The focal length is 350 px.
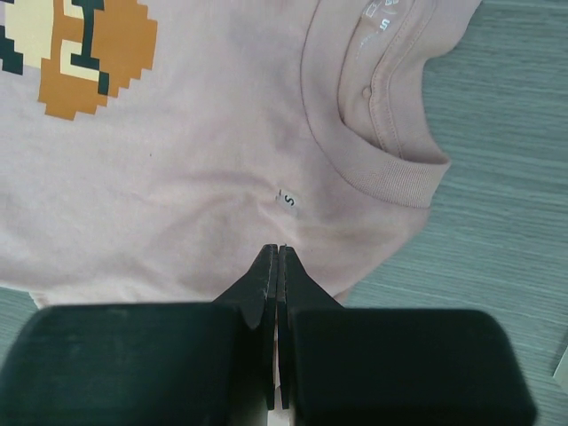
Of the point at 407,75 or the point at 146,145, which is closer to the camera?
the point at 407,75

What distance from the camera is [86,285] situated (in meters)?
0.236

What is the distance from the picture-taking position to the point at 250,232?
0.668 ft

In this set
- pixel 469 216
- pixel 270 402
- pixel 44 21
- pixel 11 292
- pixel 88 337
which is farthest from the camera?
pixel 11 292

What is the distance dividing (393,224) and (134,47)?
0.180 meters

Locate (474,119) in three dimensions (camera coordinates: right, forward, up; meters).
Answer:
(0.099, 0.180, 0.049)

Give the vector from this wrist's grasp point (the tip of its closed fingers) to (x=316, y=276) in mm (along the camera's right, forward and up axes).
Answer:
(20, 45, -18)

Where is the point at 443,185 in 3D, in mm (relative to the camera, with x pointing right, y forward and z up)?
(86, 189, 15)

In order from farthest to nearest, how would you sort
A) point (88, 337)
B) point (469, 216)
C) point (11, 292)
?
point (11, 292)
point (469, 216)
point (88, 337)

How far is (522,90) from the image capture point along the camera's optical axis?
17.3 cm

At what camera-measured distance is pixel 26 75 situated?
0.222m

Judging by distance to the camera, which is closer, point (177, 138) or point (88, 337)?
point (88, 337)

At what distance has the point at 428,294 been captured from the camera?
20.1 cm

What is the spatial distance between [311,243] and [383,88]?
0.297 feet

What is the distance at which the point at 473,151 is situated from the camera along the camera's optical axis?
18.2 cm

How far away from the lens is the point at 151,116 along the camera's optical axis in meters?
0.210

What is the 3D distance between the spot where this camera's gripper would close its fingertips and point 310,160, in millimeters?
58

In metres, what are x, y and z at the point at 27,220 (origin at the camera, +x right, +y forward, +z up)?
(-0.180, 0.240, -0.005)

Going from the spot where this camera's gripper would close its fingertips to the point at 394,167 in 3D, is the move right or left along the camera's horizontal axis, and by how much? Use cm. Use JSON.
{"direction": "right", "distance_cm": 5.6}

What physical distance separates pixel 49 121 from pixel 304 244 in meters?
0.185

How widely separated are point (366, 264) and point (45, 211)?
0.708 ft

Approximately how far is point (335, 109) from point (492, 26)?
0.086m

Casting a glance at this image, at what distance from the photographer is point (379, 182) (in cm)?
17.2

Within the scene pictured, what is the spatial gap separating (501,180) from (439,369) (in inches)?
7.25

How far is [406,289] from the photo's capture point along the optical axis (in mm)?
203

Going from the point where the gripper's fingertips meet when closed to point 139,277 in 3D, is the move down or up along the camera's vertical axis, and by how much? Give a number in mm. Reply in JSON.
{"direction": "down", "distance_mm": 24}

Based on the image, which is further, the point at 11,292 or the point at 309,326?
the point at 11,292
